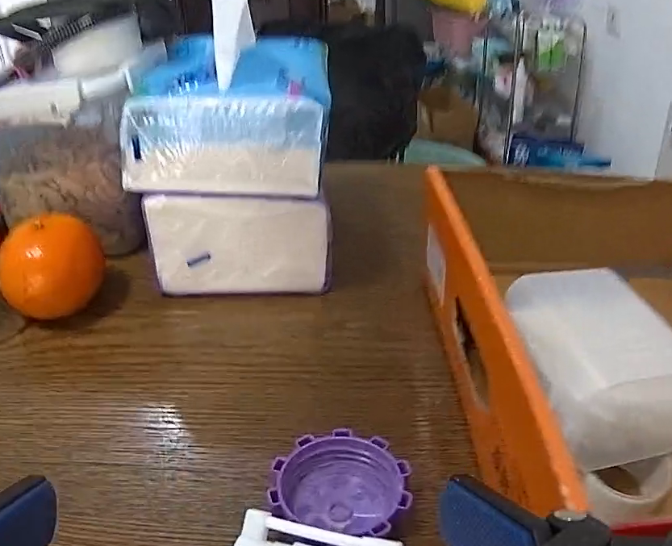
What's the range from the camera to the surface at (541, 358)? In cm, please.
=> 22.4 cm.
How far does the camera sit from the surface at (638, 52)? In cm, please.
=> 148.9 cm.
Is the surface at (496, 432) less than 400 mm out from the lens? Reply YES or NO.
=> YES.
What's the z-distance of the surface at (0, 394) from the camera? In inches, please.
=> 10.8 in.
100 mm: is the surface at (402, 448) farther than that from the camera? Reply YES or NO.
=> YES.
